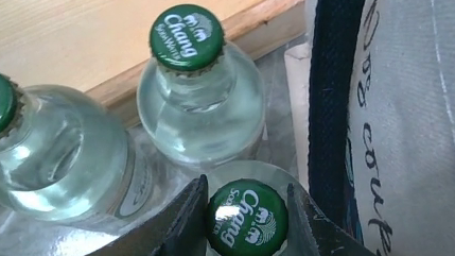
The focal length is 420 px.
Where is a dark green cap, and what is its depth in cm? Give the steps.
Pixel: (187, 33)
Edges: (150, 38), (223, 38)
Size in the image = 223 - 150 = 73 px
True size ~ 2.6 cm
Distance = focal length * true size / size in the image = 420 * 2.6 / 73 = 15.0 cm
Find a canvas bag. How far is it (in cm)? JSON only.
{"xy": [449, 155], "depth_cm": 9.1}
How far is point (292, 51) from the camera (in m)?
0.330
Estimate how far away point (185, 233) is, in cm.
9.7
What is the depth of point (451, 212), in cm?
9.4
